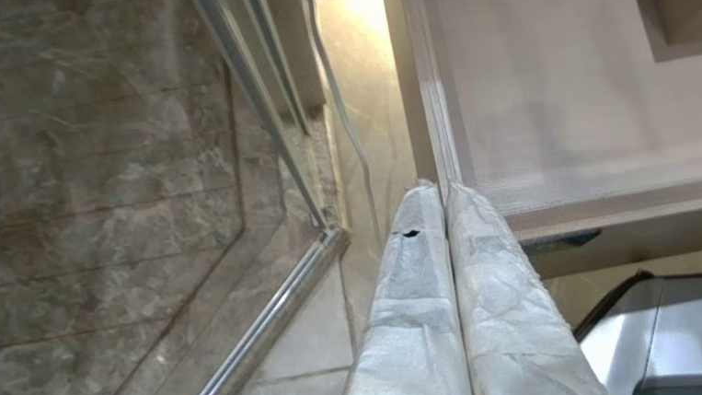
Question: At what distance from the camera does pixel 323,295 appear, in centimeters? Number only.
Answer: 77.2

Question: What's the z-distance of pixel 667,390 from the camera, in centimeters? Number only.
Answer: 48.8

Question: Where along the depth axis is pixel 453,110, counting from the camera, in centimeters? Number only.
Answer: 55.8

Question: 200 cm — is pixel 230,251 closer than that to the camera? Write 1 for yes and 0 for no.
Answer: 1

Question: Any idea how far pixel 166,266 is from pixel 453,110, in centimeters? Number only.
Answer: 43.1

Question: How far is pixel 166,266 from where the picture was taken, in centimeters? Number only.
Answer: 77.1

